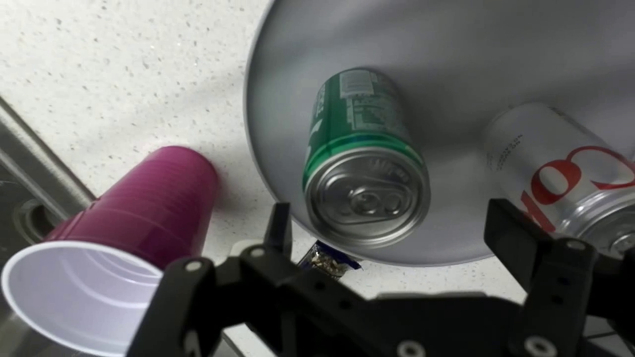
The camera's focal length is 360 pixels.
- Quick one: is the green can at (x=364, y=177) under 3 cm wide? Write 1 for yes and 0 for no.
= 0
- How much distance separates the camera from the magenta cup (cm)? Digits only.
= 21.8
- Checking: how far is the silver can at (x=565, y=177) from my camera right now (cm)? Digits only.
= 17.7
